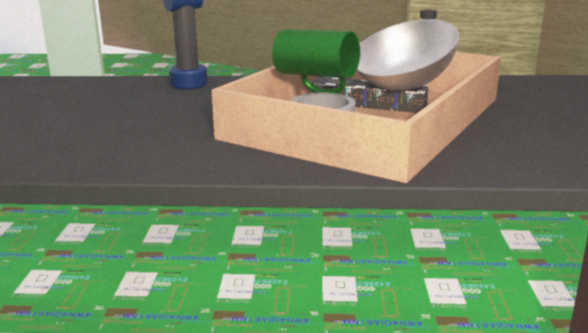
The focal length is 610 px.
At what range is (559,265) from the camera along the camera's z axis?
227.7cm

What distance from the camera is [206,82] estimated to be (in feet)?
3.803

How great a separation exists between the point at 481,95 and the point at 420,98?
96 millimetres

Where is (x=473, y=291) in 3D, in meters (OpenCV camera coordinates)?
(0.620, 0.430, 2.127)

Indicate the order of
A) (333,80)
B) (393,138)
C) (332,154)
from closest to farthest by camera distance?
(393,138) → (332,154) → (333,80)

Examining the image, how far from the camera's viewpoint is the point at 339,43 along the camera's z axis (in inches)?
33.50

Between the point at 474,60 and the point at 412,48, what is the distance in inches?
4.32

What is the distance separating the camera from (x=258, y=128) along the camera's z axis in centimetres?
84.4

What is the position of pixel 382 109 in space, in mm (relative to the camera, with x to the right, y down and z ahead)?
(145, -94, 1005)

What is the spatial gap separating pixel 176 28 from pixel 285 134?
0.411 metres

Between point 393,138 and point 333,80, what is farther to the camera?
point 333,80

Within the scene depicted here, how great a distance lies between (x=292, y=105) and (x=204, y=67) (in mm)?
406

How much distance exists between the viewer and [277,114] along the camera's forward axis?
81.8 centimetres

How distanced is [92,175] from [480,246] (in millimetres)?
1924

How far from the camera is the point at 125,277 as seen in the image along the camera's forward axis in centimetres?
221.2

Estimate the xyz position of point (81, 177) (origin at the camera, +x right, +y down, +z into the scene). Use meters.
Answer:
(-0.272, 0.014, 0.770)

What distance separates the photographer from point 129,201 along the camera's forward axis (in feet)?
2.488

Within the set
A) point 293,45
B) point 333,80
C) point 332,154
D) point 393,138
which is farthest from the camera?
point 333,80

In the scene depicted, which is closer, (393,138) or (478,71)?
(393,138)

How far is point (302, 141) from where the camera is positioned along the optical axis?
811 mm

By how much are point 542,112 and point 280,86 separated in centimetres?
42.7

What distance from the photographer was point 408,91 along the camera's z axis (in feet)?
3.212
